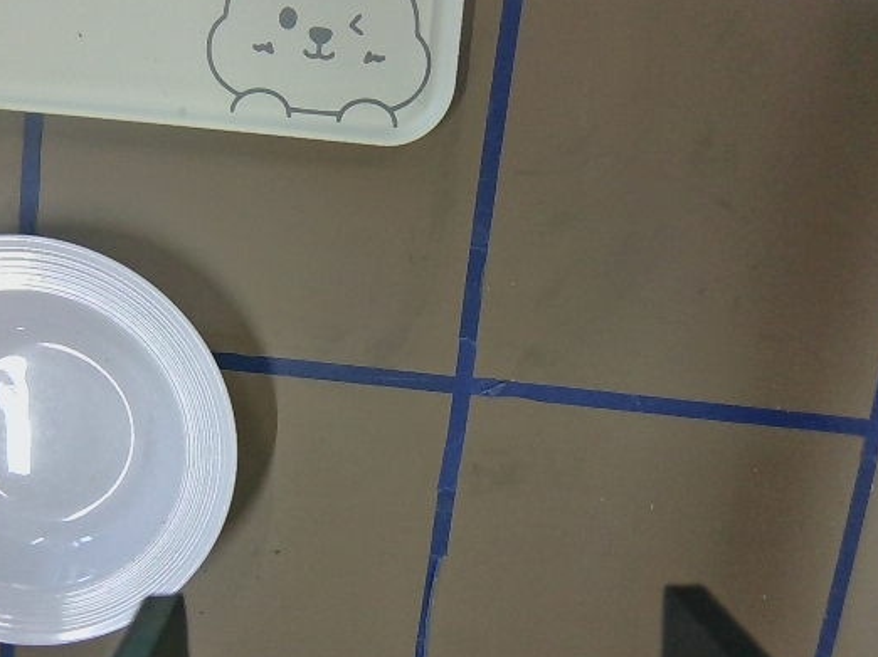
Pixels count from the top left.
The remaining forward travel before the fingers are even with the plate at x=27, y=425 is 27 centimeters.
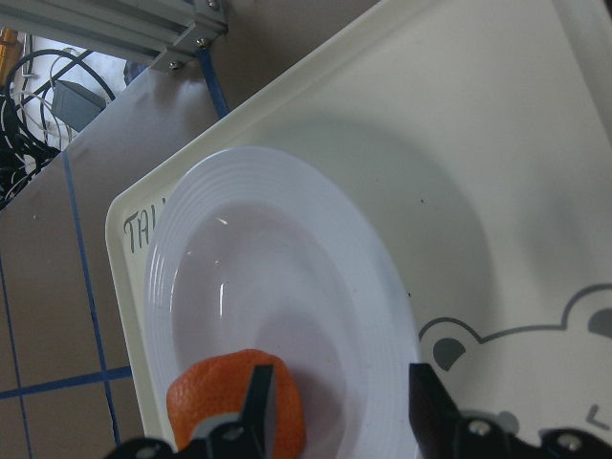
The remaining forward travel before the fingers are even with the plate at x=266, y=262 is 11 centimeters.
